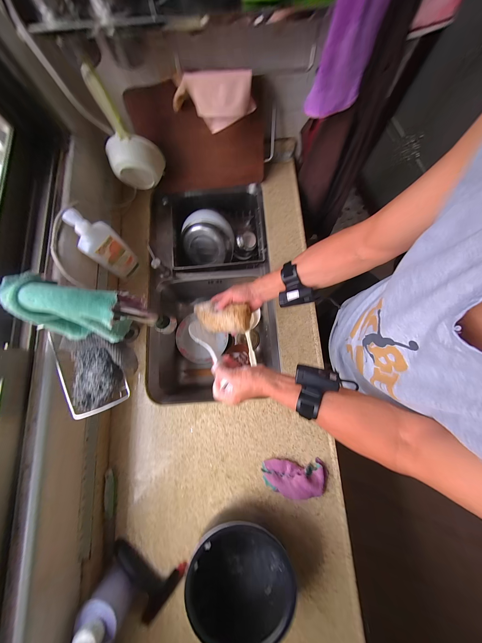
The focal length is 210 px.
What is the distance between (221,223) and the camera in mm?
706

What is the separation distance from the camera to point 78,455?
0.497 meters

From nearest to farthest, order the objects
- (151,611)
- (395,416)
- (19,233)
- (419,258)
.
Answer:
1. (419,258)
2. (395,416)
3. (151,611)
4. (19,233)

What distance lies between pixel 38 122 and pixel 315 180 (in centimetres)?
72.5

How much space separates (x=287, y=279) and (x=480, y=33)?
1308mm

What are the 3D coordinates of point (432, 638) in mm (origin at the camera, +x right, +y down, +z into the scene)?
(1027, 1696, 1144)

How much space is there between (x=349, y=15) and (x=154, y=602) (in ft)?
3.921

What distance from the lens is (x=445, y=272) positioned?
21.5cm

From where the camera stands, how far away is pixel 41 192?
1.913 ft

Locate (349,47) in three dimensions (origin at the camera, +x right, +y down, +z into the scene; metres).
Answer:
(0.196, -0.496, 0.387)

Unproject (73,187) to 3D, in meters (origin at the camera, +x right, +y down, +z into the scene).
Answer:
(-0.460, -0.369, 0.589)

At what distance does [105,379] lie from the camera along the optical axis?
1.216 feet

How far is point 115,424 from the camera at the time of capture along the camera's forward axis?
0.556 meters

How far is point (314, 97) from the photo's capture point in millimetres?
434

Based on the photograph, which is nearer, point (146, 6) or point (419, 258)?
point (419, 258)

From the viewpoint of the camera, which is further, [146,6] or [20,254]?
[20,254]

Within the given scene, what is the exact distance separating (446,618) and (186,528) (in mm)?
1869

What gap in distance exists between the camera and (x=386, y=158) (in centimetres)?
122.0

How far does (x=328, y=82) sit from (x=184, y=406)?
78.7 cm

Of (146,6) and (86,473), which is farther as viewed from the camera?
(86,473)

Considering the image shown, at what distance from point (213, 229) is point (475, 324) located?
0.661 metres

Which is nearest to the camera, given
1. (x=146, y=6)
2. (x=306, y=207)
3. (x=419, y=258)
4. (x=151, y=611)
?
(x=419, y=258)

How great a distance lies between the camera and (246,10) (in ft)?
1.210
